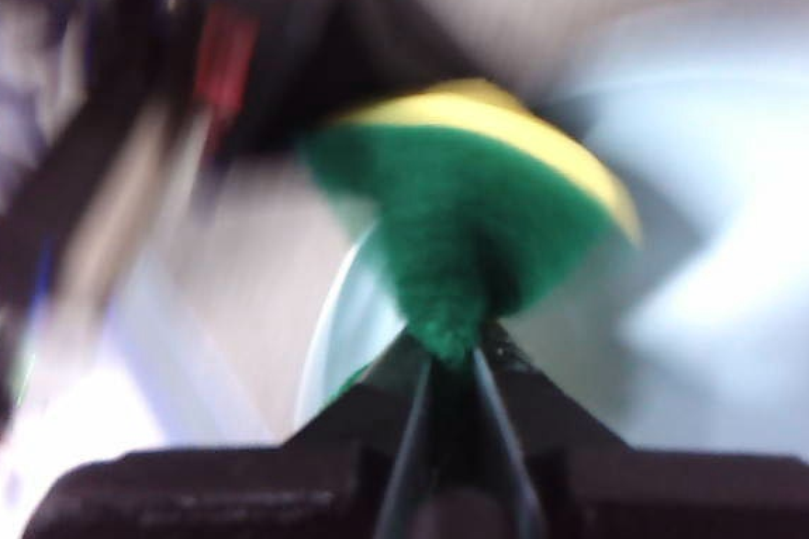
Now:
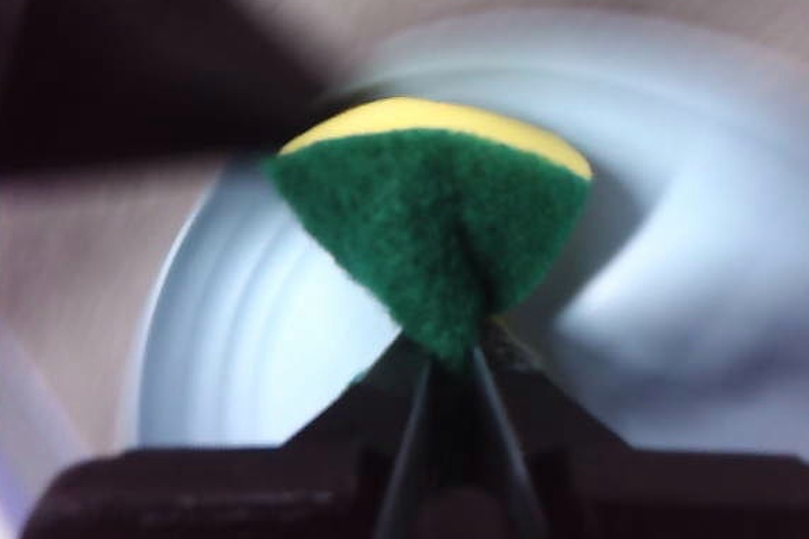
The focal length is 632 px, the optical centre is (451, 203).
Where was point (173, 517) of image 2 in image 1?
on the gripper
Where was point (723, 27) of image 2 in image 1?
out of view
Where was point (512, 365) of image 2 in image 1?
on the gripper
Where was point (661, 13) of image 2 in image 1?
out of view
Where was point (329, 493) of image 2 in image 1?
on the gripper
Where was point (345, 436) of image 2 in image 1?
on the gripper
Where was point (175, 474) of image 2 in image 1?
on the gripper
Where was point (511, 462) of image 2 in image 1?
on the gripper
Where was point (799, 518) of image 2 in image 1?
on the gripper
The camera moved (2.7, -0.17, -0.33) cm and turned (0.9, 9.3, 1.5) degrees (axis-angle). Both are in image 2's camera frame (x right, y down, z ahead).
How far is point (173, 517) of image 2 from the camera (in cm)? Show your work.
In image 1: it moves with the camera, so can't triangulate
Depth by eye ≈ 5.4 cm
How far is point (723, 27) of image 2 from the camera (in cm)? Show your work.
In image 1: out of view, so can't triangulate
Depth by eye ≈ 32.0 cm
